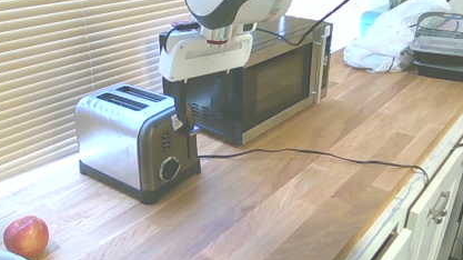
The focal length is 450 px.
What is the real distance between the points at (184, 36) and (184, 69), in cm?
5.8
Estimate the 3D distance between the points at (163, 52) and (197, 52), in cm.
5.9
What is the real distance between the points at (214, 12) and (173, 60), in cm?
15.9
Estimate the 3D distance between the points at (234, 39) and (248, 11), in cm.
17.6
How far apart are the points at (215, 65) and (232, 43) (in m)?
0.051
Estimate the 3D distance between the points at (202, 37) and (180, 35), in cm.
4.2
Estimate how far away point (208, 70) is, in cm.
82.4
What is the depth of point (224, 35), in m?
0.771
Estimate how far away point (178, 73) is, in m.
0.773
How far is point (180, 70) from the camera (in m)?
0.773
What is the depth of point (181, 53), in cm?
75.5
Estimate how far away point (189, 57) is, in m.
0.772
